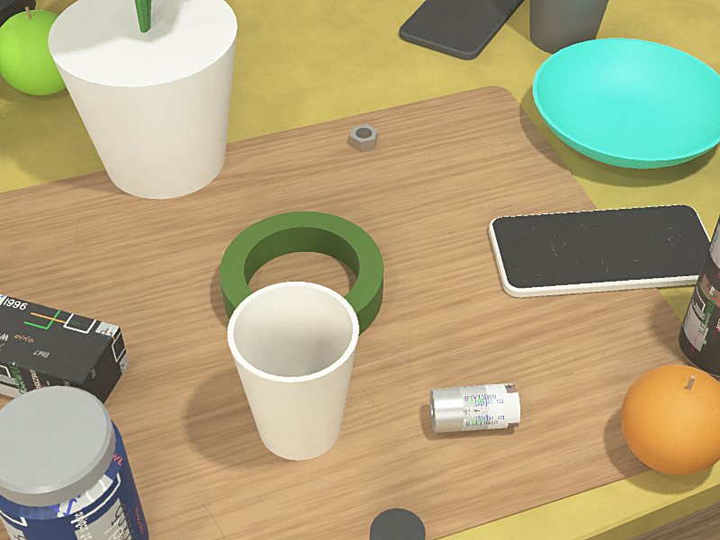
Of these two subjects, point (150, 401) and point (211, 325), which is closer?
point (150, 401)

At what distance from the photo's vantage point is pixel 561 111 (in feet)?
2.698

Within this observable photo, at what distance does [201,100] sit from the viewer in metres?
0.700

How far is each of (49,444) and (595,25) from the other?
0.592 metres

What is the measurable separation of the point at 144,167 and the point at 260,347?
20.1cm

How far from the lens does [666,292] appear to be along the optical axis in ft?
2.300

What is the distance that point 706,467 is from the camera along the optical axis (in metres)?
0.575

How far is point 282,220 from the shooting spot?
2.337 ft

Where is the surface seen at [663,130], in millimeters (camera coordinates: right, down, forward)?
(238, -109, 814)

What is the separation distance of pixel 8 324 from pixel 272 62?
35.6 cm

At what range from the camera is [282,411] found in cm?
56.2

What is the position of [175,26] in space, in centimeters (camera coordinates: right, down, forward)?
(-12.6, -16.7, 71.3)

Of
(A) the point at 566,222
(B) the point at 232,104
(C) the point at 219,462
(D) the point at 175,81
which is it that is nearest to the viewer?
(C) the point at 219,462

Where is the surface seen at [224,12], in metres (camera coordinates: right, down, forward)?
(-0.094, -0.180, 0.725)

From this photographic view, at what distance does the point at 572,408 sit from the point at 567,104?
0.294 m

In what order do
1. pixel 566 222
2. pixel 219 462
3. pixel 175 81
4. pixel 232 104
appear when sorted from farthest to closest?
pixel 232 104 → pixel 566 222 → pixel 175 81 → pixel 219 462

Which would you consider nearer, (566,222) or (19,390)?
(19,390)

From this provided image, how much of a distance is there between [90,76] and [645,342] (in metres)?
0.397

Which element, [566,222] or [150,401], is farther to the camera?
[566,222]

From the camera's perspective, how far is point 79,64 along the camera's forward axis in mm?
683

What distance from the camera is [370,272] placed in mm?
678

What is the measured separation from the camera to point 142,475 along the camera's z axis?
0.600m

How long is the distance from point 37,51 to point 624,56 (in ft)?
1.533
